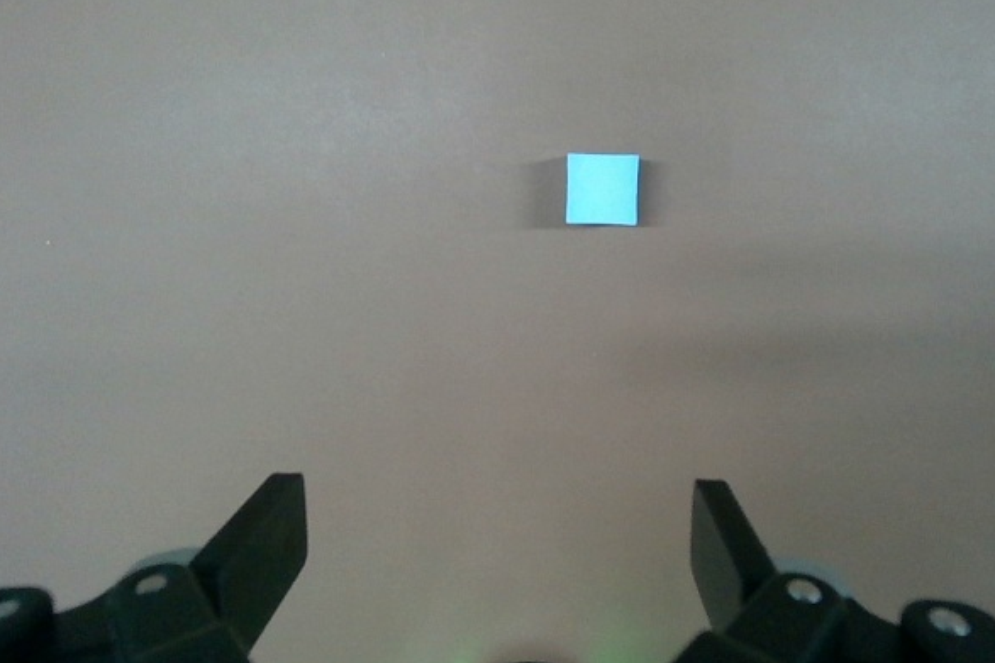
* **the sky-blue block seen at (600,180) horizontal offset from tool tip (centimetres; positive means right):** +6.1
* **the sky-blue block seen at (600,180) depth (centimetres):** 56.0
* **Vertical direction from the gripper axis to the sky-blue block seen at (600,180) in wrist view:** up
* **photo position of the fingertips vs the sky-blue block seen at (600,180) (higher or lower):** lower
